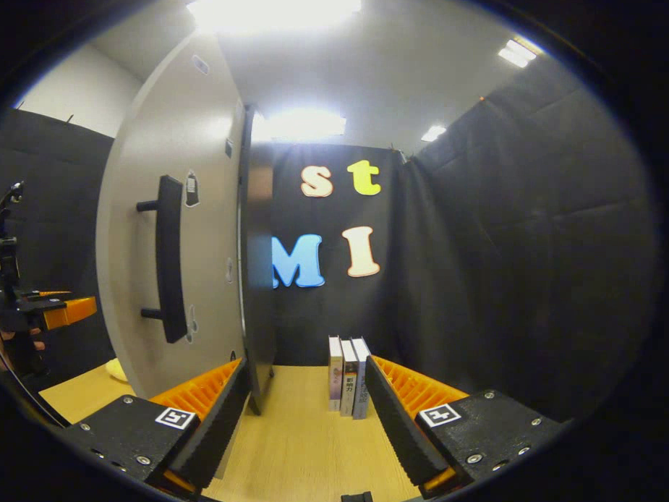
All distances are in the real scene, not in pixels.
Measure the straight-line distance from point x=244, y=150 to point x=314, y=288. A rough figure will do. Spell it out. Thirty-two inches
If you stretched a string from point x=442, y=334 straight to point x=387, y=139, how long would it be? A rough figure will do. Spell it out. One hundred seven inches
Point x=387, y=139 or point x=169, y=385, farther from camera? Point x=387, y=139
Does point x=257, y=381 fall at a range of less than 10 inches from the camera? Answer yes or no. No
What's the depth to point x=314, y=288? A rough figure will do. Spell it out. Forty-three inches
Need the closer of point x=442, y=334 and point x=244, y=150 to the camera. Point x=244, y=150
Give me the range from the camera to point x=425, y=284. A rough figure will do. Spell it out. Forty inches
